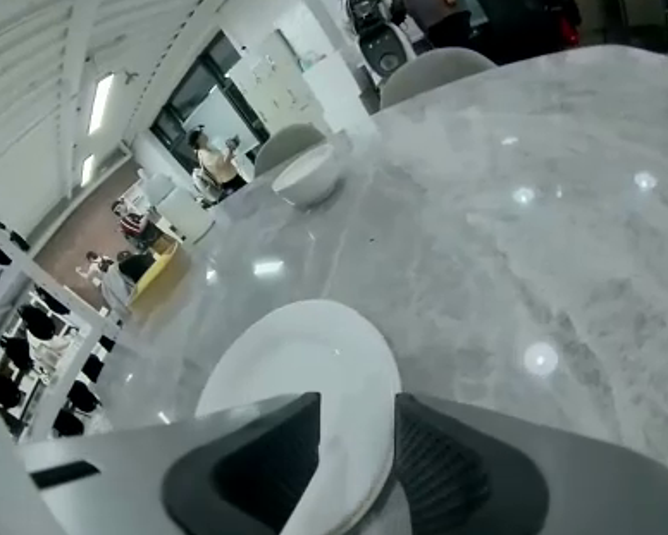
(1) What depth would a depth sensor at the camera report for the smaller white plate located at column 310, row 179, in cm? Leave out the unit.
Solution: 31.2
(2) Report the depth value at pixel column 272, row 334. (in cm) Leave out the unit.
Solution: 19.1
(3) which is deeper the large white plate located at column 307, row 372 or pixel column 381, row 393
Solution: large white plate located at column 307, row 372
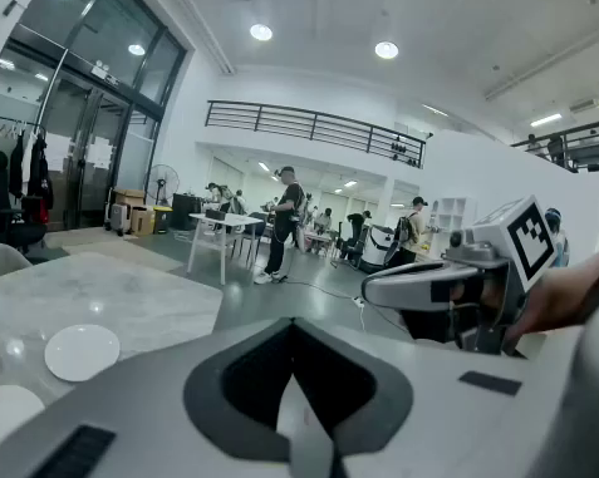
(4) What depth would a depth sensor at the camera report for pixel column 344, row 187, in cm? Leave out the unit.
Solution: 502.2
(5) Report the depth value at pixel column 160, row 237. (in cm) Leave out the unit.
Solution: 311.2
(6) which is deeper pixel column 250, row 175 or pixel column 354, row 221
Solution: pixel column 250, row 175
